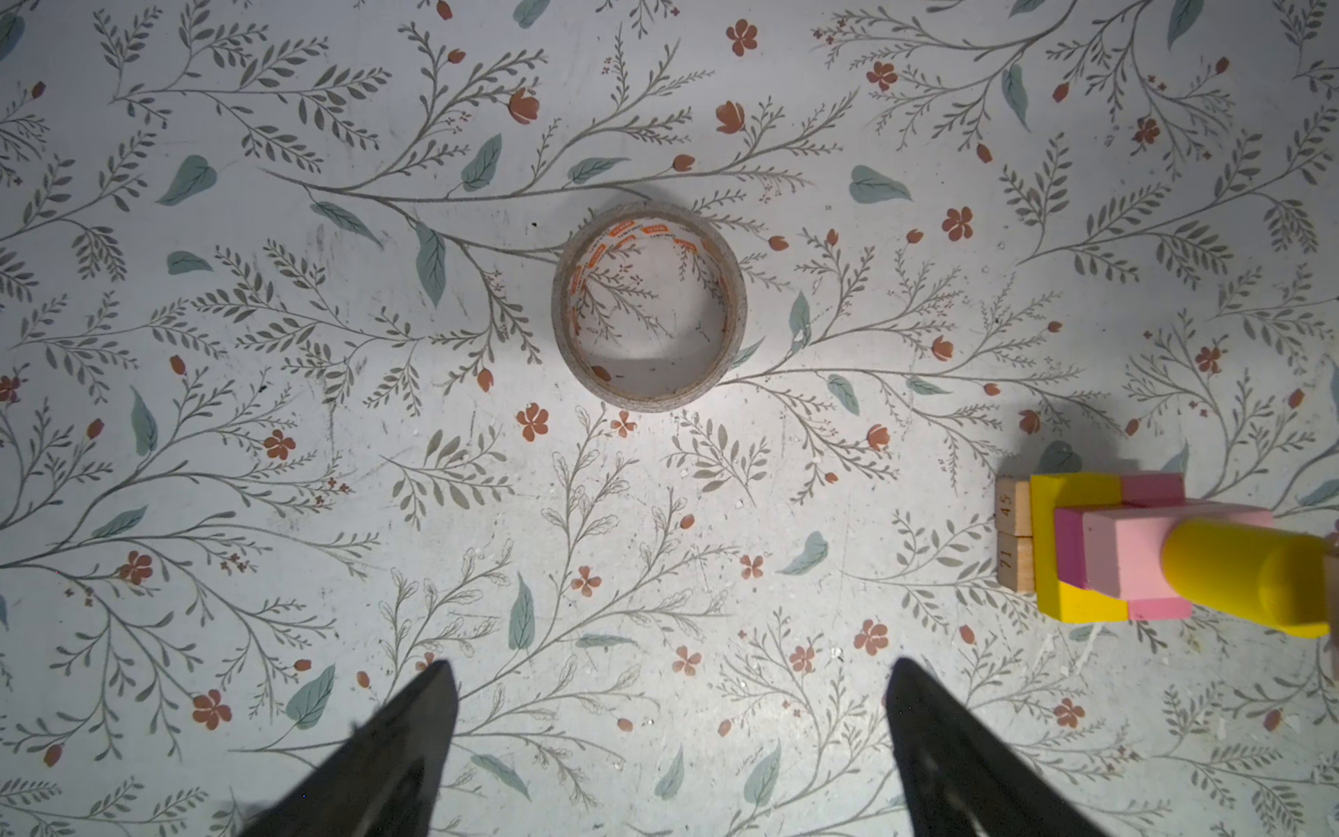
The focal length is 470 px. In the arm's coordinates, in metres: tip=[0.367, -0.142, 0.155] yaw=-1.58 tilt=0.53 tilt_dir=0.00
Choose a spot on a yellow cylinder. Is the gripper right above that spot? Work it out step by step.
Yellow cylinder: at (1206, 553)
Where the gripper would land: (666, 546)
Gap right in the picture ≈ 0.189 m
Gap up in the picture ≈ 0.011 m
Picture right, in the arm's axes = (cos(yaw), sin(yaw)) = (cos(-1.58), sin(-1.58)) = (-0.009, -1.000)
Picture up, in the arm's axes = (-sin(yaw), cos(yaw)) = (1.000, -0.009)
Move = gap right × picture right + gap up × picture up = 0.189 × (-0.009, -1.000) + 0.011 × (1.000, -0.009) = (0.009, -0.189) m
Goal = tip + move = (0.367, -0.142) + (0.009, -0.189) = (0.376, -0.331) m
Length of the move = √(0.009² + (-0.189)²) = 0.189 m
Lined up (within 0.02 m)? 0.189 ≥ 0.02, so no
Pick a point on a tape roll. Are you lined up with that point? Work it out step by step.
Tape roll: at (648, 251)
Where the gripper would land: (666, 546)
Gap right in the picture ≈ -0.008 m
Gap up in the picture ≈ 0.140 m
Picture right, in the arm's axes = (cos(yaw), sin(yaw)) = (cos(-1.58), sin(-1.58)) = (-0.009, -1.000)
Picture up, in the arm's axes = (-sin(yaw), cos(yaw)) = (1.000, -0.009)
Move = gap right × picture right + gap up × picture up = -0.008 × (-0.009, -1.000) + 0.140 × (1.000, -0.009) = (0.140, 0.007) m
Goal = tip + move = (0.367, -0.142) + (0.140, 0.007) = (0.507, -0.135) m
Length of the move = √(0.140² + 0.007²) = 0.140 m
Lined up (within 0.02 m)? 0.140 ≥ 0.02, so no
